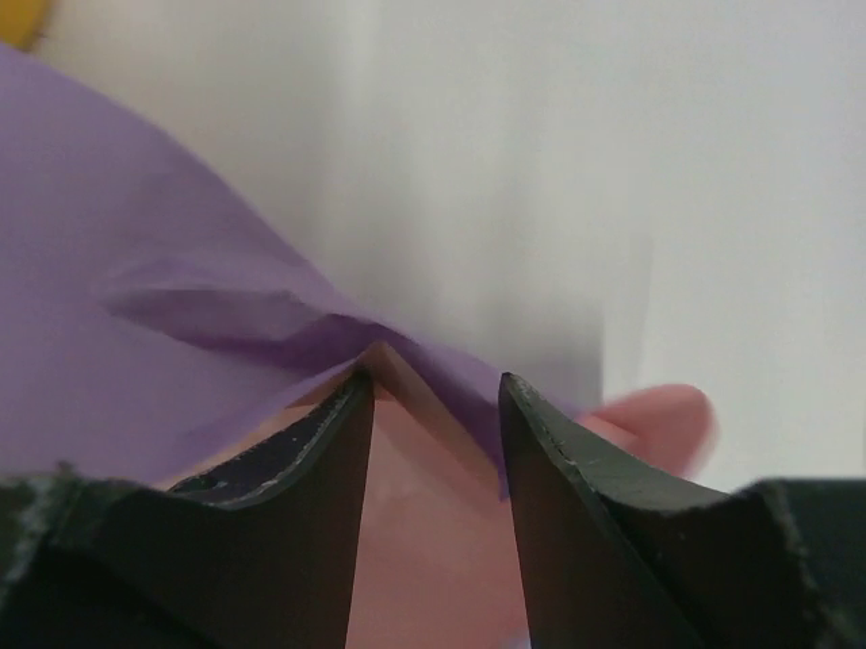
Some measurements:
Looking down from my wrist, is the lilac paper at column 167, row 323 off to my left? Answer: yes
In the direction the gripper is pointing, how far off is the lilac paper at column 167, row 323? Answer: around 4.7 cm
